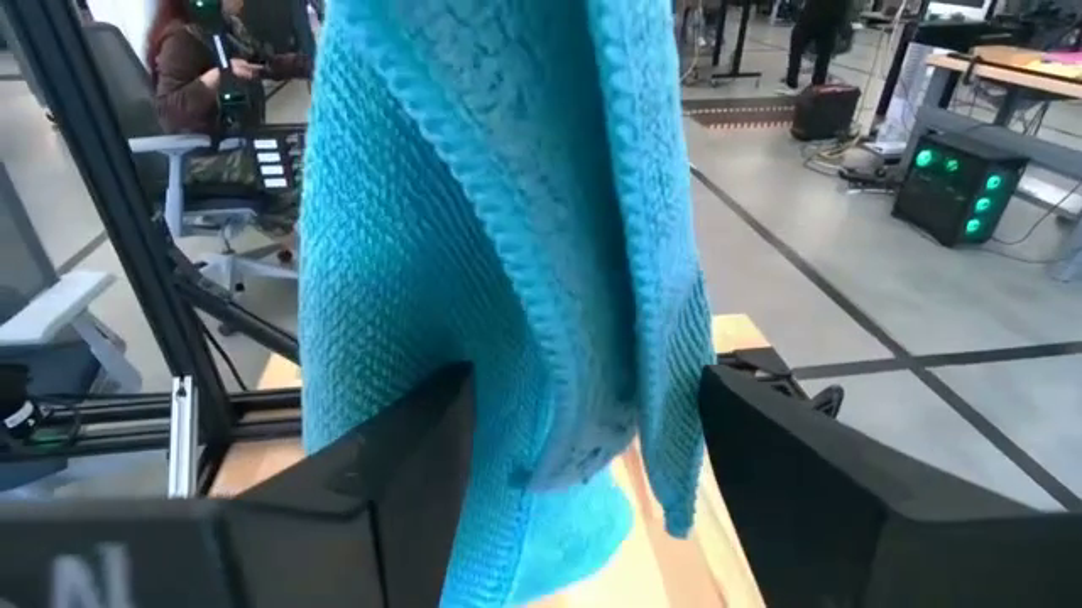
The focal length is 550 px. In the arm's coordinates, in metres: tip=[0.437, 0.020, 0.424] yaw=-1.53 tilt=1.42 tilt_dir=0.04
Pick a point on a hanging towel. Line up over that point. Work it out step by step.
Hanging towel: pixel (509, 254)
Spot straight below the gripper: (591, 395)
Gap right in the image ≈ -0.014 m
Gap up in the image ≈ -0.009 m, after correcting for the viewing angle (in raw pixels, the point is above the landing spot)
Image right, in the arm's axes = (cos(yaw), sin(yaw)) = (cos(-1.53), sin(-1.53)) = (0.041, -0.999)
Image up, in the arm's axes = (-sin(yaw), cos(yaw)) = (0.999, 0.041)
Move = gap right · image right + gap up · image up = -0.014 · (0.041, -0.999) + (-0.009) · (0.999, 0.041) = (-0.010, 0.014) m
Goal = tip + move = (0.437, 0.020) + (-0.010, 0.014) = (0.427, 0.034) m
Length of the move = √((-0.010)² + 0.014²) = 0.017 m
Lined up before the move (within 0.02 m)? 0.017 < 0.02, so yes
